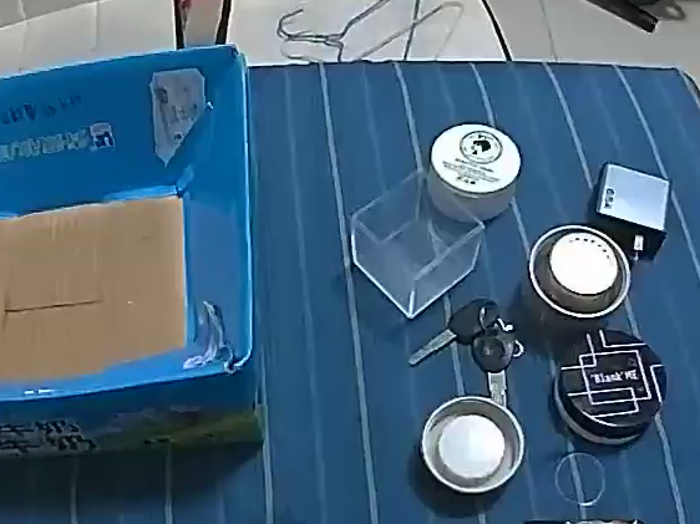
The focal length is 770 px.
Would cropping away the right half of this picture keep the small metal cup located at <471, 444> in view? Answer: No.
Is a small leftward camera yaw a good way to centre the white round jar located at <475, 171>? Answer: No.
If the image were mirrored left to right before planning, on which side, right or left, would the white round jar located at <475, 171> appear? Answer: Left.
